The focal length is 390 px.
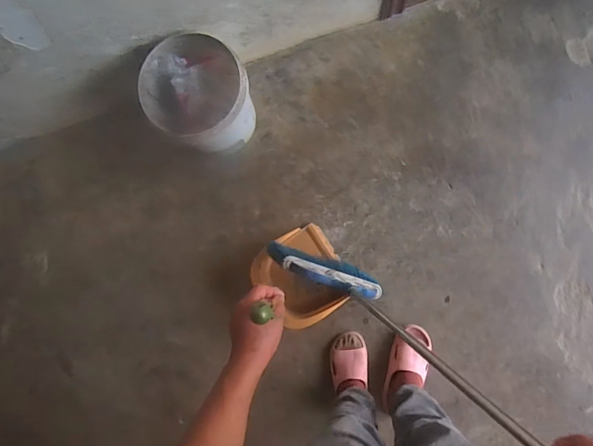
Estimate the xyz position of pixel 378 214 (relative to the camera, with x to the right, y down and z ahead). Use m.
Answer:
(0.244, -0.027, 1.174)

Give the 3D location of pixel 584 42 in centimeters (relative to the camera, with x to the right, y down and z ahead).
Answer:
(82.6, -51.8, 112.6)

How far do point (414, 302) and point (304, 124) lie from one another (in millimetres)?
627

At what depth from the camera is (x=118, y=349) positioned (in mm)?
1200

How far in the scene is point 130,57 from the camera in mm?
1040

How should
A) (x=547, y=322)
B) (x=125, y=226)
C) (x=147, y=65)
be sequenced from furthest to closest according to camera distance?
1. (x=125, y=226)
2. (x=547, y=322)
3. (x=147, y=65)

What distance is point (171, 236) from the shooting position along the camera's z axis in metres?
1.24

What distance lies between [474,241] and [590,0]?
2.565 ft

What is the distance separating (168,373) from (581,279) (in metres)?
1.24

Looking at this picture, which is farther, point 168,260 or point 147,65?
point 168,260

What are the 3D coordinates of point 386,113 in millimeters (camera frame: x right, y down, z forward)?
(272, -333, 1190)

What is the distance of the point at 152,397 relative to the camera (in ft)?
3.87

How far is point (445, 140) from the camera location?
116.8cm

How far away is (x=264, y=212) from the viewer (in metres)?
1.21

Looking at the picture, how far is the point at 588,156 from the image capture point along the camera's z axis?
44.48 inches

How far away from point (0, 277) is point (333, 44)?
4.262ft

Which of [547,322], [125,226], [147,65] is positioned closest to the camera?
[147,65]

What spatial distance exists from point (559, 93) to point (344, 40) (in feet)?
2.10

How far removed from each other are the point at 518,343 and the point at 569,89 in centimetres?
74.2

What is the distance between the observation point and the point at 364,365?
1.11 meters

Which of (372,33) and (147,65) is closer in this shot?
(147,65)

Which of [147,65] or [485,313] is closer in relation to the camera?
[147,65]

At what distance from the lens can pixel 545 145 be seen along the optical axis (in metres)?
1.13
